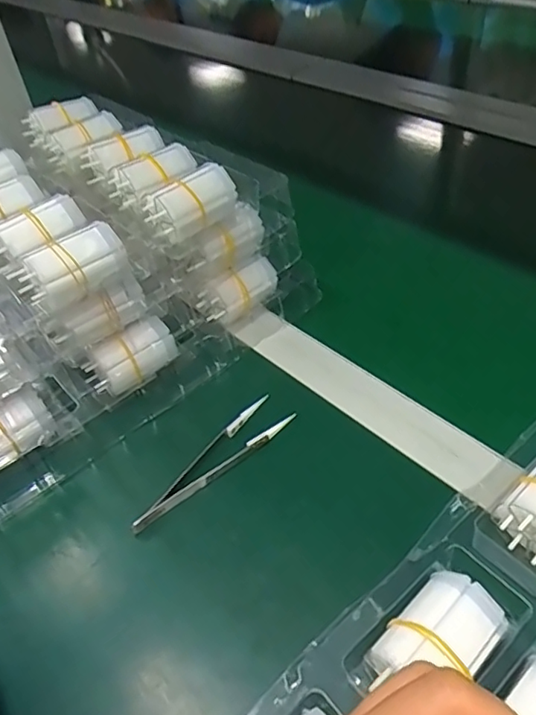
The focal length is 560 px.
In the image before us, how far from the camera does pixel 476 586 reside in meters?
0.260

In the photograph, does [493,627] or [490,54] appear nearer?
[493,627]

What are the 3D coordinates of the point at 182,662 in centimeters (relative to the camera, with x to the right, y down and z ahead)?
(-7.2, 25.4, 47.0)

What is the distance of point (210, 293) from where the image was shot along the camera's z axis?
43.6 cm

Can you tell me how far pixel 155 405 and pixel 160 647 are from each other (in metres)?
0.214

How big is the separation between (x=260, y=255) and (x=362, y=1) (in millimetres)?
1484

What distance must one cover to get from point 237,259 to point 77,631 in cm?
31.4

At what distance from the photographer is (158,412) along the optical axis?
398 mm

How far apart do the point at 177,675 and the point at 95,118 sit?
48.0 cm

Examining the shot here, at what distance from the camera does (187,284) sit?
421 mm

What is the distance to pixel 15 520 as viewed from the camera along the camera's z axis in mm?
362

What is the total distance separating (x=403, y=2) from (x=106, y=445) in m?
1.742

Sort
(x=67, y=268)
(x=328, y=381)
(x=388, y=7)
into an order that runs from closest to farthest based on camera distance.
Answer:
(x=67, y=268) < (x=328, y=381) < (x=388, y=7)

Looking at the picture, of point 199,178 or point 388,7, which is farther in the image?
point 388,7

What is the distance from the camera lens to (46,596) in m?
0.416

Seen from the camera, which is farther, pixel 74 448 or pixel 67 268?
pixel 74 448

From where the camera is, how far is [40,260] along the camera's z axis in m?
0.339

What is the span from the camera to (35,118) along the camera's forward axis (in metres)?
0.492

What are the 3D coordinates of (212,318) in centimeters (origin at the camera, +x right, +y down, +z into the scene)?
(-4.3, -3.0, 43.9)

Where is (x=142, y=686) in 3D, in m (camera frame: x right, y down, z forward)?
(-0.102, 0.267, 0.458)

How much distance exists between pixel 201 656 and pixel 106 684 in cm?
7.7

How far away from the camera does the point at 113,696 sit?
0.452 metres

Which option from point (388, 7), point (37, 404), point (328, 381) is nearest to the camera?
point (37, 404)
